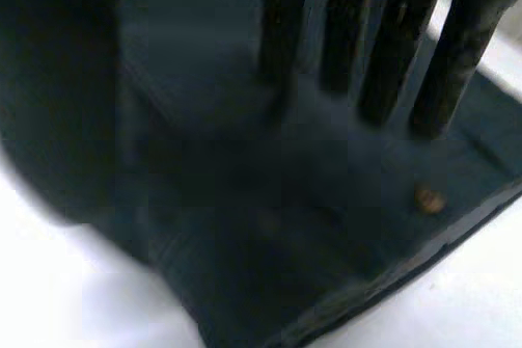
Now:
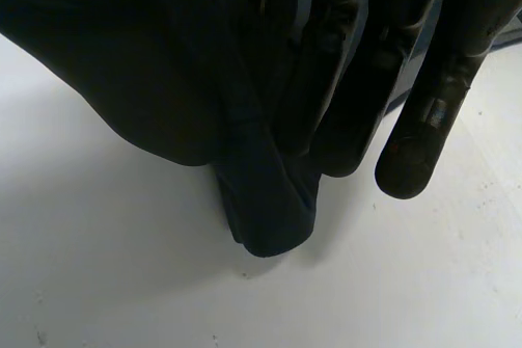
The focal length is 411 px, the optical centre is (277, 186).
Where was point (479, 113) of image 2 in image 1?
[432, 287]
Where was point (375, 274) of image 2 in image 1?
out of view
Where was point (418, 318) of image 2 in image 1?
out of view
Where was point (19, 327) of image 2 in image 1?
out of view
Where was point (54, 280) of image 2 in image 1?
out of view
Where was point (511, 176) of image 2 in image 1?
out of view
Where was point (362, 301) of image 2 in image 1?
out of view
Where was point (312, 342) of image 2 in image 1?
out of view
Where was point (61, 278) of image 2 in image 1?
out of view
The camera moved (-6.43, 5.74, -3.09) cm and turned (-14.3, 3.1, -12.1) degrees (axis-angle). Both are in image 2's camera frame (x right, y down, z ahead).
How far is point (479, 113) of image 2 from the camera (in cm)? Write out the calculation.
In image 1: (432, 287)
Lens distortion: small
Corrected for the turn = (432, 287) rotated by (14.3, -3.1, 12.1) degrees = (389, 208)
Shift in y = 208 - 113 = 95 px
Pixels from centre = 208 - 186 = 22 px
Depth = (focal length * move down - pixels from centre * move ahead) / shift = (411 * 5.74 - 22 * (-3.09)) / 95 = (2359.14 - (-67.98)) / 95 = 2427.12 / 95 = 25.5 cm
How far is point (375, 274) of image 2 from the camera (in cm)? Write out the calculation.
In image 1: out of view, so can't triangulate
Depth by eye ≈ 15.9 cm
